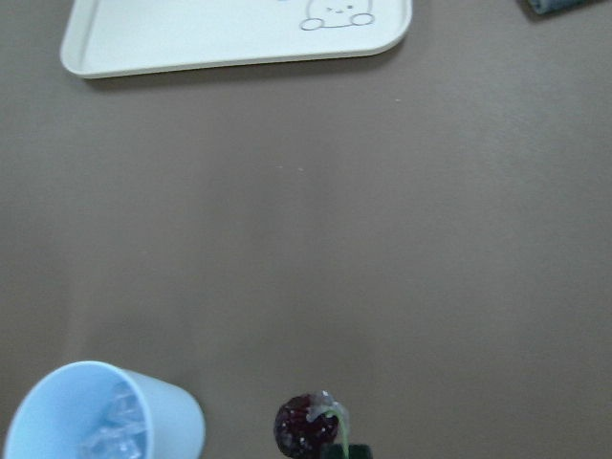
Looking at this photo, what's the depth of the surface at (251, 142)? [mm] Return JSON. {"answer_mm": 340}
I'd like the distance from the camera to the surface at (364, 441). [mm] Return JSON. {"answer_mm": 255}
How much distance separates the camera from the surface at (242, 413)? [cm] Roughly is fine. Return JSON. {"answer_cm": 27}
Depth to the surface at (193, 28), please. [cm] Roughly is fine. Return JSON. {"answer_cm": 39}
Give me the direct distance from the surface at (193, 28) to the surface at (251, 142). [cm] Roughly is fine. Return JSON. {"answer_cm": 13}
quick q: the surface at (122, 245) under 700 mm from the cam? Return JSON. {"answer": true}
